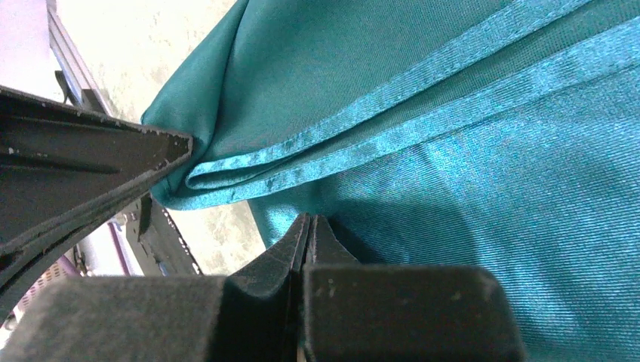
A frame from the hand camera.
I want to know how far point (178,298) is from the camera. A rough figure will do. Tell me briefly.
Answer: 0.03 meters.
Of point (573,149) and point (84,196), is the latter farther from the camera?
Answer: Yes
Tell which is farther away: point (395,118) or point (369,246). Tell me briefly.
Answer: Point (369,246) is farther.
